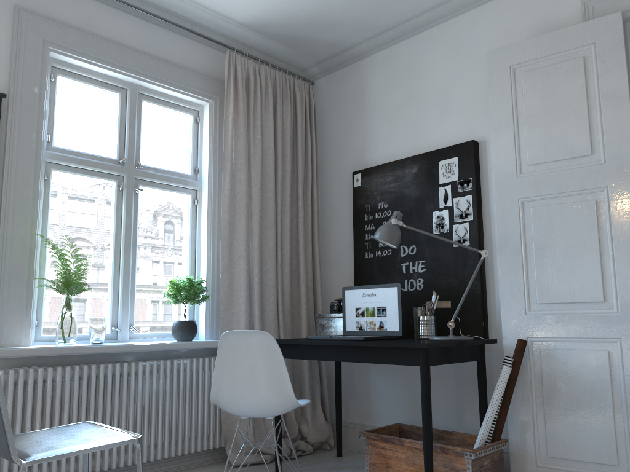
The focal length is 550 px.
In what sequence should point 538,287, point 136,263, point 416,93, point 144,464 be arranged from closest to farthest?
point 538,287
point 144,464
point 136,263
point 416,93

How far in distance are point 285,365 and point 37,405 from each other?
1.21 m

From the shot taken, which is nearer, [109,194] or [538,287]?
[538,287]

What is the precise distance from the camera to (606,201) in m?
2.61

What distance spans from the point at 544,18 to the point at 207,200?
2.28m

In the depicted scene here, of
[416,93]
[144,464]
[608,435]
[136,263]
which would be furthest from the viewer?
[416,93]

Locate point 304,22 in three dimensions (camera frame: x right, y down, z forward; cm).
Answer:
(-7, -148, 360)

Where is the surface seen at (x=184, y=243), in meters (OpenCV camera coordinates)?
(-0.86, -0.02, 3.60)

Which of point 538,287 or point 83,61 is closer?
point 538,287

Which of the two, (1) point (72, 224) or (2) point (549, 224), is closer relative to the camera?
(2) point (549, 224)

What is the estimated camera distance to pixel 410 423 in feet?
11.1

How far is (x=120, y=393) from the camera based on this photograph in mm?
2954

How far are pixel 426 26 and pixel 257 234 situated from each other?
1744mm

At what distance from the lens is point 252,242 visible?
3518mm

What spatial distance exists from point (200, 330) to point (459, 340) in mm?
1660

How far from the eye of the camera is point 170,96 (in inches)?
141

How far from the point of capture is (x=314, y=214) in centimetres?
395

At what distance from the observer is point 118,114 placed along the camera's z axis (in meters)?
3.35

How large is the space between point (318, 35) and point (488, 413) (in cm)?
266

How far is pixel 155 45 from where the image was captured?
3462 millimetres

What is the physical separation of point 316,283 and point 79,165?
5.62 feet

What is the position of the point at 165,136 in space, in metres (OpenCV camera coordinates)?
(-0.98, -0.72, 3.58)

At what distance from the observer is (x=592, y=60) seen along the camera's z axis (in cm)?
272
